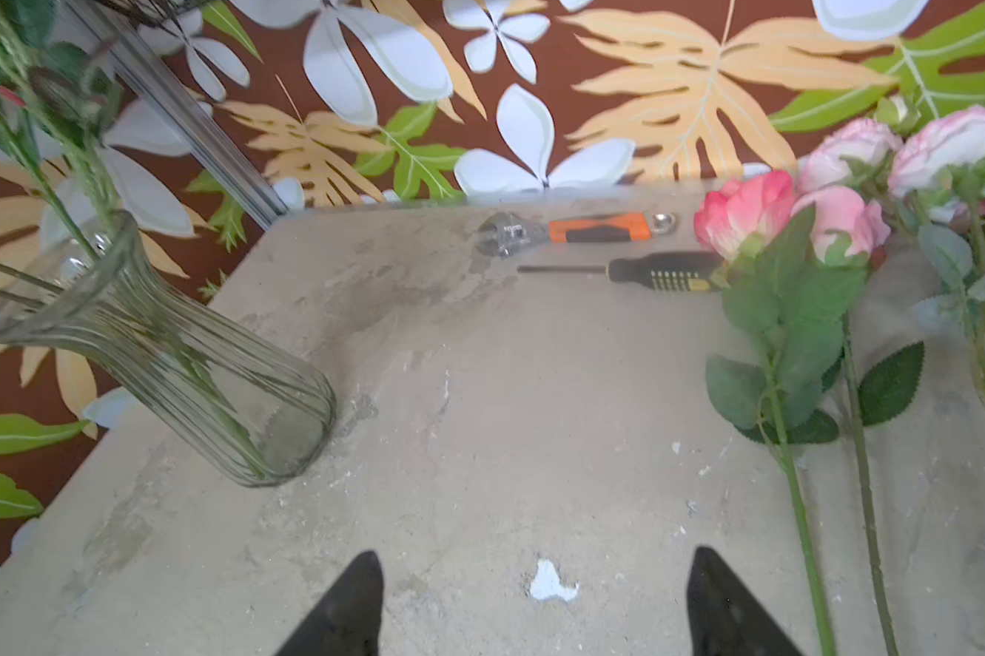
Input: Suppose a robot must pull the vase, not push it, so it lines up with the image centre. Which side of the vase should the gripper hold, left or right?
A. right B. left
Output: A
Input: Is the right half of the image free of the pink flower at (748,208)?
A. yes B. no
Output: B
Input: Which horizontal direction in the image must a gripper holding the pink flower at (748,208) go to deliver it to the vase, right or left?
A. right B. left
Output: B
Input: Ranking the objects by how close they appear to the image's bottom edge, closest first, does the vase rank above the pink flower at (748,208)?
A. yes B. no
Output: A
